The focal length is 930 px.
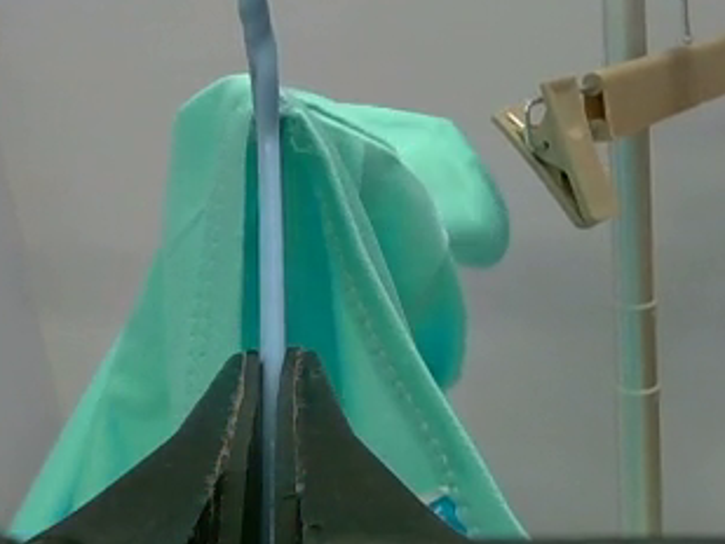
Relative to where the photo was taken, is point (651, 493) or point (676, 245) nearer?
point (651, 493)

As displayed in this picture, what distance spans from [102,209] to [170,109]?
13.5 cm

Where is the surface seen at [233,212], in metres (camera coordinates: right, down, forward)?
(-0.025, -0.012, 0.179)

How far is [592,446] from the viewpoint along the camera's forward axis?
2.438 feet

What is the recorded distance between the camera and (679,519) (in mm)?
727

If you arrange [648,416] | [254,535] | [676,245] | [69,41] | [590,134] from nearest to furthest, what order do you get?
[254,535] → [590,134] → [648,416] → [676,245] → [69,41]

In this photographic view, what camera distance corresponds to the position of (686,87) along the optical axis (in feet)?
1.395

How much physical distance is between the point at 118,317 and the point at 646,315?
586 mm

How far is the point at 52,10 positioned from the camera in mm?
848

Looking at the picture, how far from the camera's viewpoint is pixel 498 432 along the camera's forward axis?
775 mm

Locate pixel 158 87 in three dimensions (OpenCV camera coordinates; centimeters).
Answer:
(-18.4, -16.6, 82.4)

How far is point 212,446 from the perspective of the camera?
4.02 inches

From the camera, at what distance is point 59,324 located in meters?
0.958

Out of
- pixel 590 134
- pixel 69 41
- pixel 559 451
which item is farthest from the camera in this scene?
pixel 69 41

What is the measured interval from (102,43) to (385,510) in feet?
2.699

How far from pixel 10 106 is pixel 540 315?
0.557 meters

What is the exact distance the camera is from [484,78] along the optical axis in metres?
0.697

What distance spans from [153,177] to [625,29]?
521 mm

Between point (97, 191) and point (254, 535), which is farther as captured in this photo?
point (97, 191)

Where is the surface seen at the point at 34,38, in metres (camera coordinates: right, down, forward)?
(-0.316, -0.224, 0.867)

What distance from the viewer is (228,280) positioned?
17.9 centimetres

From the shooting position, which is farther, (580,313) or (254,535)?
(580,313)

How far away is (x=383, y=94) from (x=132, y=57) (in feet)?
0.819
